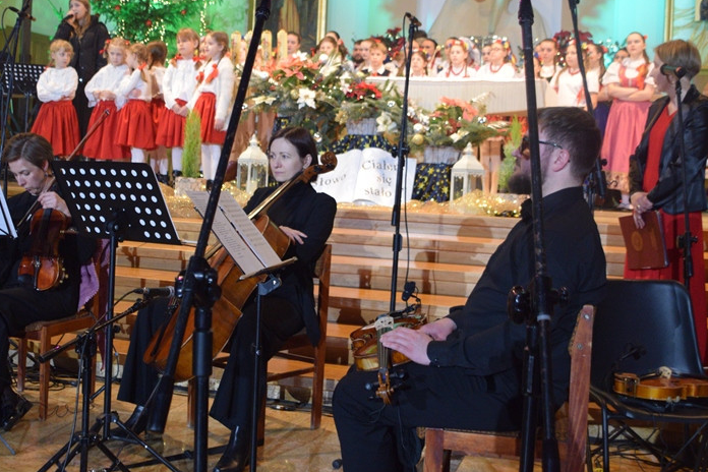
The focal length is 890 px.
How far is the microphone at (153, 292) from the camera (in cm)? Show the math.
Edges: (132, 292), (175, 291)
Physical size parallel to the image plane ≈ 13.2 cm
Size in pixels = √((175 − 132)² + (292 − 291)²) = 43 px
Depth = focal length × physical size ÷ size in pixels = 890 × 13.2 ÷ 43 = 273.2 cm
